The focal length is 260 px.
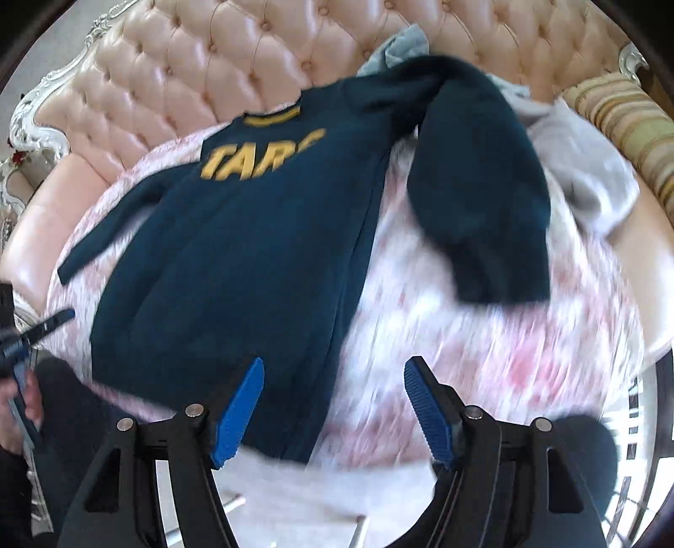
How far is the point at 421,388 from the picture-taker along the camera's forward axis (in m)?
0.091

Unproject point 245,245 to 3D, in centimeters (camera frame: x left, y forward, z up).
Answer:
(7.3, 20.9, 3.7)

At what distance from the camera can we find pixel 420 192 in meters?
0.184

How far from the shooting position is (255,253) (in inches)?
8.05

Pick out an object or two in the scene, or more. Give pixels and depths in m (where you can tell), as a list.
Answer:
- sweater (236,252): 0.208 m
- striped cushion (632,122)

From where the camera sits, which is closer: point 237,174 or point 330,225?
point 330,225

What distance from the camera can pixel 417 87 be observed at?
0.208 m

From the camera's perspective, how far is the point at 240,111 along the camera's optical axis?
490 millimetres

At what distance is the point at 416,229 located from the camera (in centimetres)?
19.4

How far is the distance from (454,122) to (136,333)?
0.335 metres

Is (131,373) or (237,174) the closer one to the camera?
(131,373)

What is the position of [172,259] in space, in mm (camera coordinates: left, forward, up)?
(156, 217, 29)

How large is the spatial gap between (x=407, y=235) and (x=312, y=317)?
9.5cm

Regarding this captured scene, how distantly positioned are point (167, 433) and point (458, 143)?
0.241 meters

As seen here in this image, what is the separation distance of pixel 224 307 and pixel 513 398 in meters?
0.222

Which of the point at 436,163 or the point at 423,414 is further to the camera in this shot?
the point at 436,163

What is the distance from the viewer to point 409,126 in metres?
0.238

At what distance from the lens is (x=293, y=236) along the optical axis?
0.668ft
